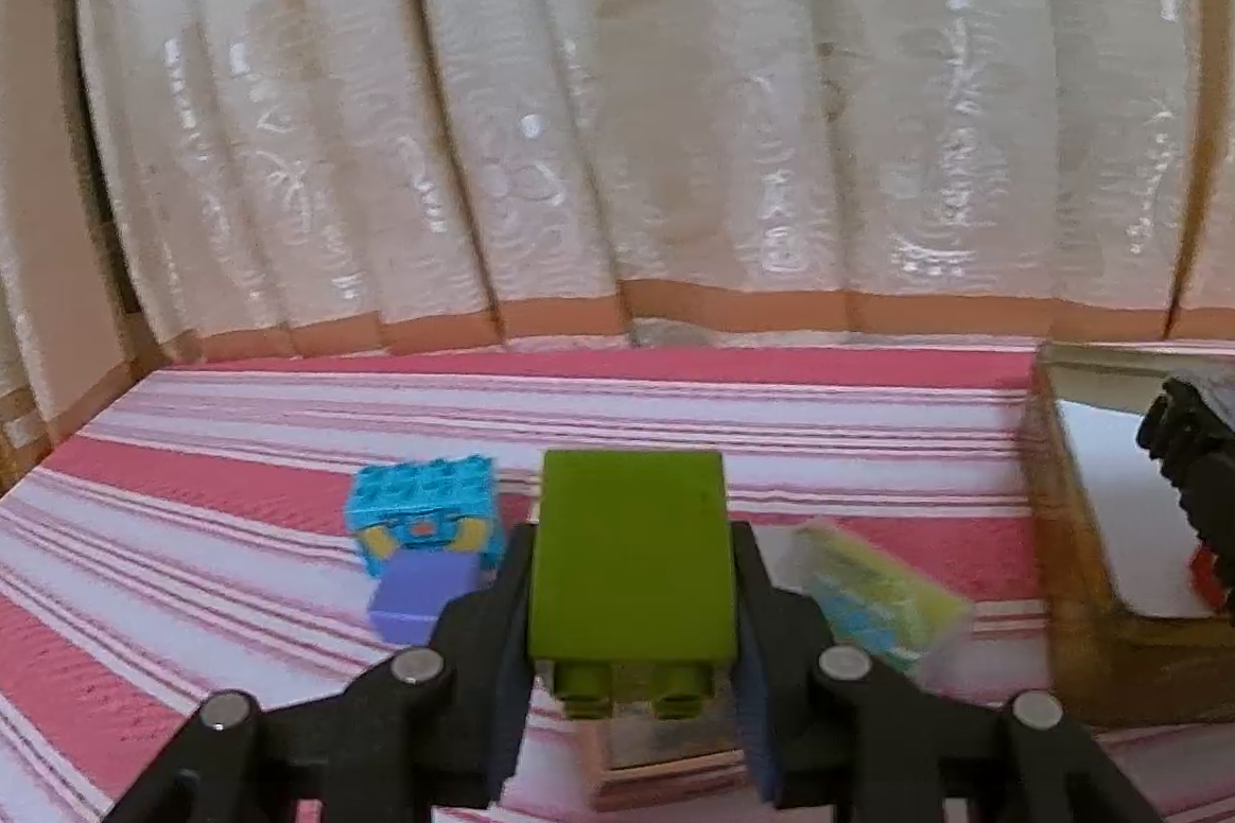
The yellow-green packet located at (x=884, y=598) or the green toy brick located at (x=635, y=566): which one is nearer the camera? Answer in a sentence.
For the yellow-green packet located at (x=884, y=598) versus the green toy brick located at (x=635, y=566), closer to the camera is the green toy brick.
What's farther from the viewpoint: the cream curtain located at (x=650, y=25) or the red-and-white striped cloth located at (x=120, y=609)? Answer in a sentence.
Between the cream curtain located at (x=650, y=25) and the red-and-white striped cloth located at (x=120, y=609), the greater distance from the camera belongs to the cream curtain.
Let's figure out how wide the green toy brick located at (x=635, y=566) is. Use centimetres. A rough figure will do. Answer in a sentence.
A grasp on the green toy brick located at (x=635, y=566) requires a jaw opening of about 3 cm.
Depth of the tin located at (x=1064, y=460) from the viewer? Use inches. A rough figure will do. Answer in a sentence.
In this image, the depth of the tin located at (x=1064, y=460) is roughly 8 in.
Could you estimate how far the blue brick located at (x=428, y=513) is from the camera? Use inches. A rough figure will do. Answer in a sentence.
From the viewpoint of this photo, the blue brick located at (x=428, y=513) is 10 in away.
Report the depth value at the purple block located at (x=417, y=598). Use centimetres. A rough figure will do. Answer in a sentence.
From where the picture was taken, the purple block located at (x=417, y=598) is about 23 cm away.
